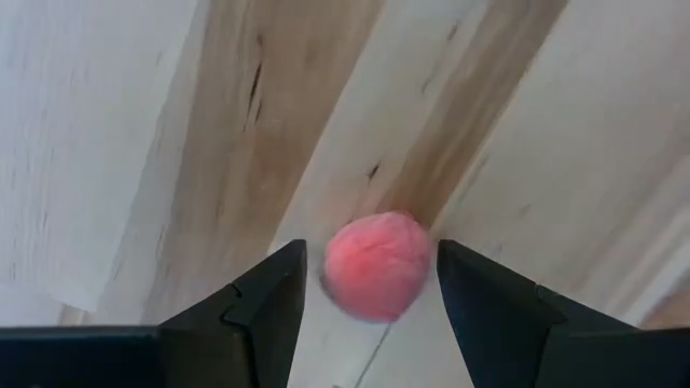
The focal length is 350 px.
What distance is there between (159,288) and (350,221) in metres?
0.072

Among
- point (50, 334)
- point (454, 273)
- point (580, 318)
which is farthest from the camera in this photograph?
point (454, 273)

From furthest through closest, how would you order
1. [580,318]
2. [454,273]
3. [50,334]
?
[454,273]
[580,318]
[50,334]

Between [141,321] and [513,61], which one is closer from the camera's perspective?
[513,61]

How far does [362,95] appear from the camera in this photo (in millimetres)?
99

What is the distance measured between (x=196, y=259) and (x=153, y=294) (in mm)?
23

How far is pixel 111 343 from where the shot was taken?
0.034m

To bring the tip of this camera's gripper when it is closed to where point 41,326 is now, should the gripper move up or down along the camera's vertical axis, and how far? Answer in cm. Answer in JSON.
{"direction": "down", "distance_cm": 2.7}

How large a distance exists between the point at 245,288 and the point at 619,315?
5.36 inches

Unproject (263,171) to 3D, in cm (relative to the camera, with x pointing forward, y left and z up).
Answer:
(10.6, 2.6, 0.8)

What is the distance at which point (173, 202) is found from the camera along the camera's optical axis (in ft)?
0.361

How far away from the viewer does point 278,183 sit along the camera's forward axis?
108mm

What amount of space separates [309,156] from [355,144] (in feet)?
0.046

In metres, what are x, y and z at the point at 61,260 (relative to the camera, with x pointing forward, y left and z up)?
(0.118, 0.097, -0.022)

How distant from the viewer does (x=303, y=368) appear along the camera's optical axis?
0.440ft

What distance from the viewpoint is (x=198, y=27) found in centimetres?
9.3

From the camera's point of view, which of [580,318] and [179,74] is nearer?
[580,318]

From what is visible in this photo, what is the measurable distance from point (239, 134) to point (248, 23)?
0.099 feet

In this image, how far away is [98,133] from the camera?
0.102 metres

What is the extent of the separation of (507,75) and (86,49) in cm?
11.7

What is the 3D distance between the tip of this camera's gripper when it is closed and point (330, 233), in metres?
0.018

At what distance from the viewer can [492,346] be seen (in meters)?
0.075

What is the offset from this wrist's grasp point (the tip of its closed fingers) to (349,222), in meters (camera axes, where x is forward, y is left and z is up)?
(0.002, 0.009, 0.011)

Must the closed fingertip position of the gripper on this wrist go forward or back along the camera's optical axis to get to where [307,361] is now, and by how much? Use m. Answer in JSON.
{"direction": "forward", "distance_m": 0.023}

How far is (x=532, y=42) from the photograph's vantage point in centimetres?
9.6

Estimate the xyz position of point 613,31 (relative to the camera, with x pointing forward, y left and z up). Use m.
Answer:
(0.096, -0.074, 0.046)

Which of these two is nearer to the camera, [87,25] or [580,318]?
[580,318]
